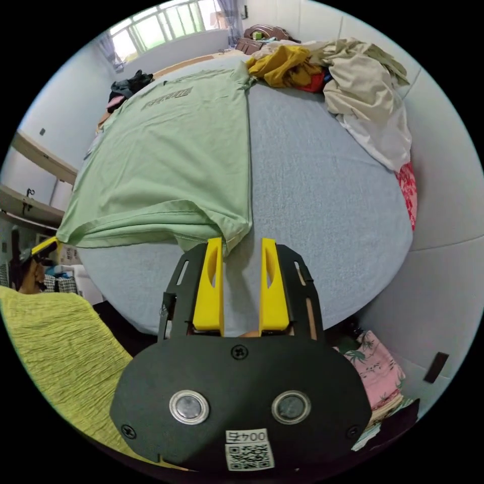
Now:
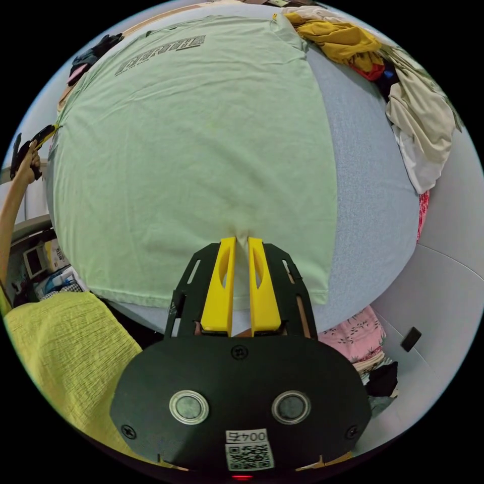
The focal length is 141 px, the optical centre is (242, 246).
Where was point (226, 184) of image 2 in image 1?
[168, 164]
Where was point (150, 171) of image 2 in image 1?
[136, 162]
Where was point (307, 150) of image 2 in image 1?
[223, 139]
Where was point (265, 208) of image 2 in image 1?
[186, 173]
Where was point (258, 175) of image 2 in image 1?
[187, 157]
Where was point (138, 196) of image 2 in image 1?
[126, 175]
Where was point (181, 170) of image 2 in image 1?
[149, 160]
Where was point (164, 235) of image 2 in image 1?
[129, 194]
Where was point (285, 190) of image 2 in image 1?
[202, 162]
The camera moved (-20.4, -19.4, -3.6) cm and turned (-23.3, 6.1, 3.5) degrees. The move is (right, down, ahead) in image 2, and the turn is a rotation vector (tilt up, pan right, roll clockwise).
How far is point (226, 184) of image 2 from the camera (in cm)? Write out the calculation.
Same point in image 1: (168, 164)
Lens distortion: too large to triangulate
Estimated depth ≈ 20.4 cm
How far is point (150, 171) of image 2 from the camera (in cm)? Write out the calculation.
Same point in image 1: (136, 162)
Lens distortion: too large to triangulate
Estimated depth ≈ 18.7 cm
